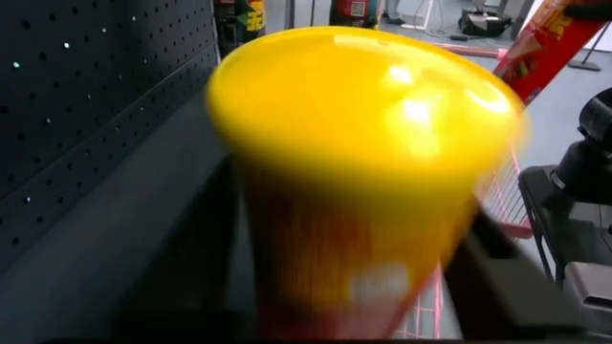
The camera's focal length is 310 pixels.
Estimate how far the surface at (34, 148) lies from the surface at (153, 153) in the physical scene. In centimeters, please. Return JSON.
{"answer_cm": 14}
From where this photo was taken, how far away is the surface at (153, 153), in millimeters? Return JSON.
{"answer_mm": 420}
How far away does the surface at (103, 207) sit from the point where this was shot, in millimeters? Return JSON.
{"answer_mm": 338}
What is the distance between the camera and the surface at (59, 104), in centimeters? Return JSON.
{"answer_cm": 30}
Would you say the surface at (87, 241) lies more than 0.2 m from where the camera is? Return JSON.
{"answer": true}
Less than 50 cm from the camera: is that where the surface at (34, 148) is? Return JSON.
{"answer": true}
